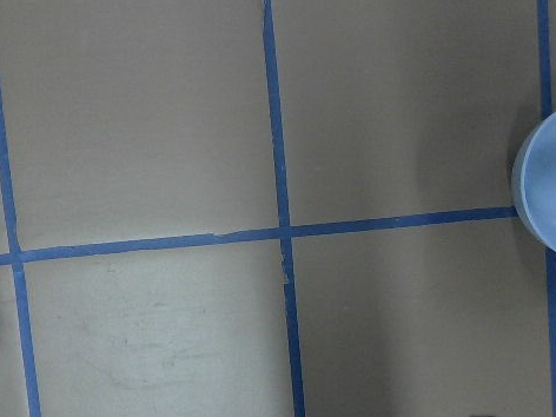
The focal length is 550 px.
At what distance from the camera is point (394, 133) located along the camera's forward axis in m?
0.490

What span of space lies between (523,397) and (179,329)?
32.1cm

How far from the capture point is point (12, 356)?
1.548 ft

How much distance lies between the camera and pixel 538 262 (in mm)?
501

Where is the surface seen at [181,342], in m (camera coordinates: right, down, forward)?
(-0.086, 0.120, 0.481)

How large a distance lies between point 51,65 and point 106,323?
23.0 cm

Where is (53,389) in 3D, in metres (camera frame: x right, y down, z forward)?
(-0.201, 0.162, 0.475)

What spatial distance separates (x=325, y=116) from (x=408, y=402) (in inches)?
10.60

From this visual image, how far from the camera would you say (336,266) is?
489 millimetres

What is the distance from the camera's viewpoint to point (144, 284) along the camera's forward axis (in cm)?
47.8

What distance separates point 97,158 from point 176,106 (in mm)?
82

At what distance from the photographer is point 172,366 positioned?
1.579 ft

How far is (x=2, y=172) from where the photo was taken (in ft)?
1.536

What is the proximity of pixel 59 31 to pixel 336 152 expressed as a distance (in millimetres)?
260

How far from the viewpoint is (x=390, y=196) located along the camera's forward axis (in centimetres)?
49.1

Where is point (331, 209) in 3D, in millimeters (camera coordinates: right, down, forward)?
(47, 1, 487)

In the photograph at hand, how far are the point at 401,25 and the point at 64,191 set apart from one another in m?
0.327

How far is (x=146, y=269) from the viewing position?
0.478m
